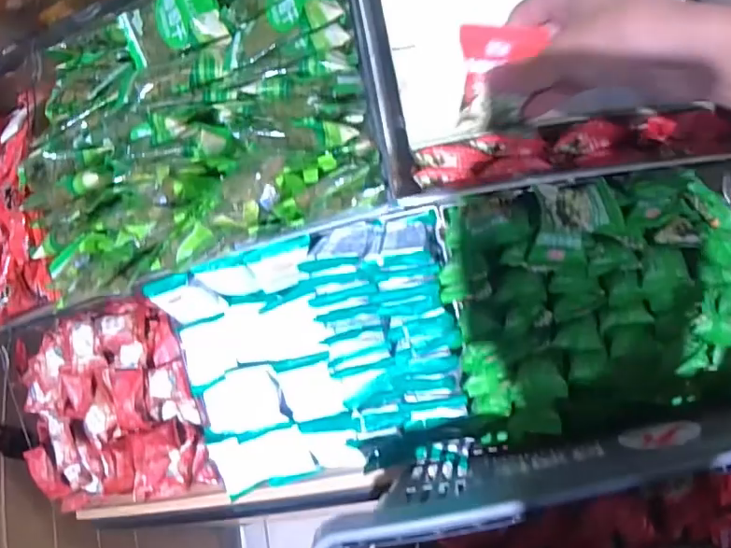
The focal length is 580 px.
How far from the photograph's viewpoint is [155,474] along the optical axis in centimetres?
62.6

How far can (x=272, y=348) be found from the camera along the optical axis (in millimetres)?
574

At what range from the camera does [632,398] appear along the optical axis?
1.586 feet

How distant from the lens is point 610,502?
0.535 meters

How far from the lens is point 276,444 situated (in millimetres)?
583

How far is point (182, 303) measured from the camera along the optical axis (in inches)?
22.66

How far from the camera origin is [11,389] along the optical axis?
662 millimetres
